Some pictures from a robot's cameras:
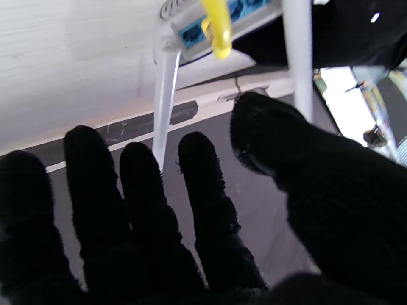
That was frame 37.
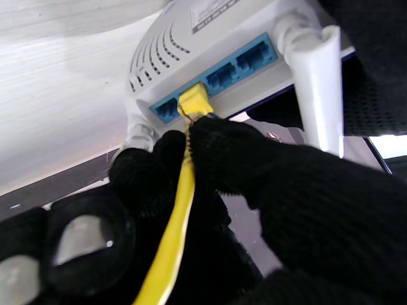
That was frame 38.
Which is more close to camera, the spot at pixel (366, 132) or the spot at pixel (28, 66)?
The spot at pixel (366, 132)
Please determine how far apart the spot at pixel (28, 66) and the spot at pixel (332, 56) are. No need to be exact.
7 inches
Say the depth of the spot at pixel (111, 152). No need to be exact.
20 inches
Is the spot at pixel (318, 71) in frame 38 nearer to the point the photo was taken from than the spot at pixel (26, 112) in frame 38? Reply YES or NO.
YES
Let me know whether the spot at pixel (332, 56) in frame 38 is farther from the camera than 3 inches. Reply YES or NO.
NO
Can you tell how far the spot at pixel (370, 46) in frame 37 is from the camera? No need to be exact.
6 inches
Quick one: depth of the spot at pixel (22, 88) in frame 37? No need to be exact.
10 inches
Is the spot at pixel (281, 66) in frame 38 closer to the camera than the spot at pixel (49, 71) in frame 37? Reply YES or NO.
YES
